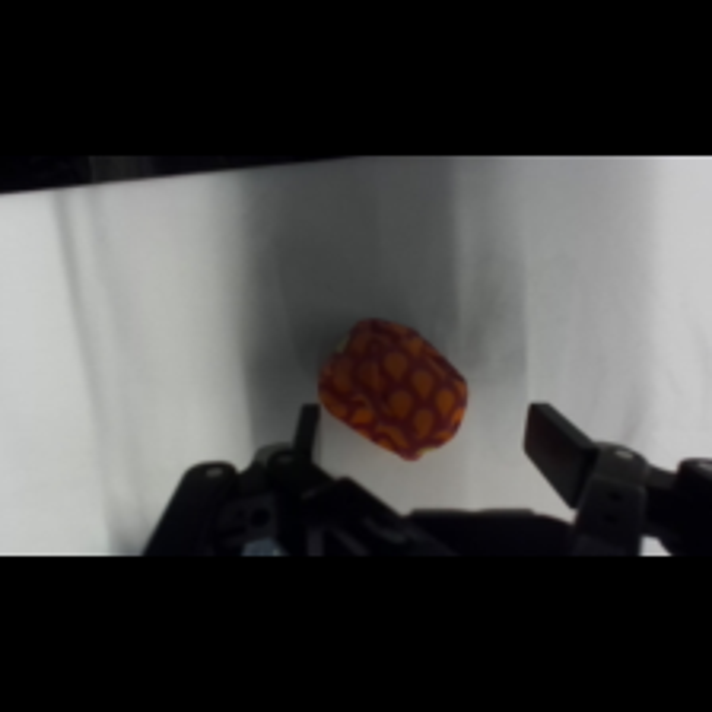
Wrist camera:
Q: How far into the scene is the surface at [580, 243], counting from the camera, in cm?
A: 21.7 cm
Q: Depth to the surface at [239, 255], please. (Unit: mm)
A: 204 mm
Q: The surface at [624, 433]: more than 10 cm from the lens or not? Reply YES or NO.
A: YES
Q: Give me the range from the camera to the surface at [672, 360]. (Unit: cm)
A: 23.0 cm
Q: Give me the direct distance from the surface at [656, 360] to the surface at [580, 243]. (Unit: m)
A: 0.086 m
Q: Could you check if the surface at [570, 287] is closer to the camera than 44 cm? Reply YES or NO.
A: YES
